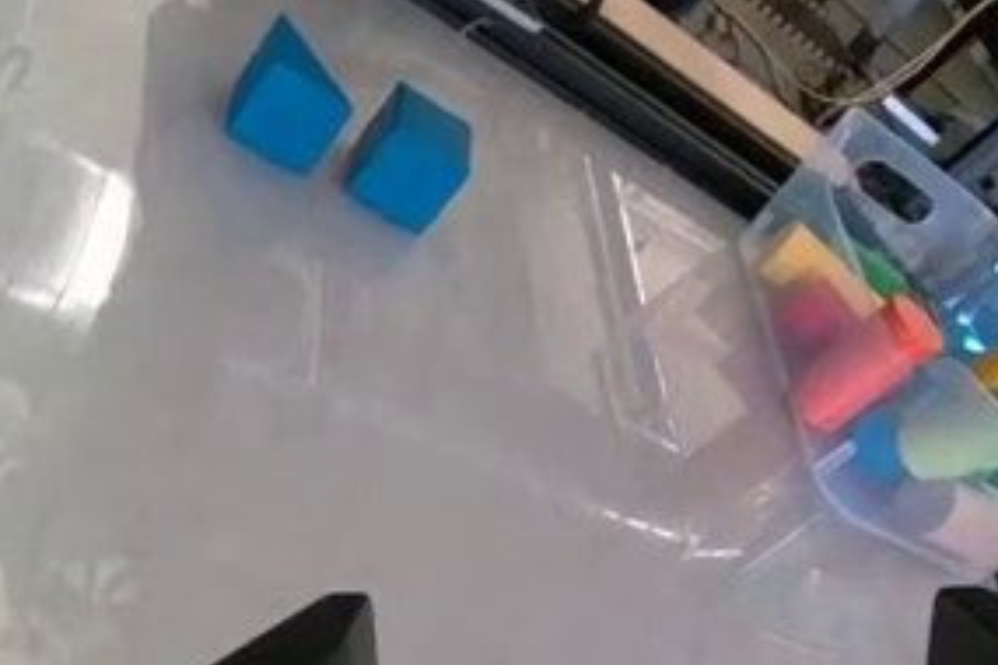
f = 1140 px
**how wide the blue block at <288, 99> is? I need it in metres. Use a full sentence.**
The span of the blue block at <288, 99> from edge to edge is 0.032 m.

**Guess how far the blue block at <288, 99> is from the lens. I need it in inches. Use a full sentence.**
Measured from the camera, the blue block at <288, 99> is 13.4 in away.

